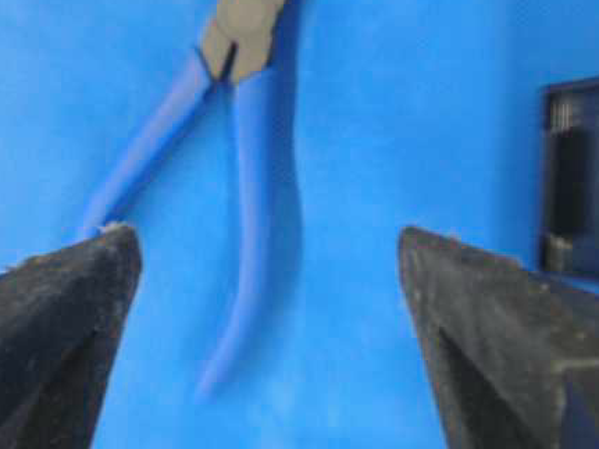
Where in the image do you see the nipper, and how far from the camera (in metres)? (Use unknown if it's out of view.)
(243, 79), 0.238 metres
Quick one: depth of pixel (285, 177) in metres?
Around 0.242 metres.
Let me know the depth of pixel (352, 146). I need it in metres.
Around 0.241 metres.
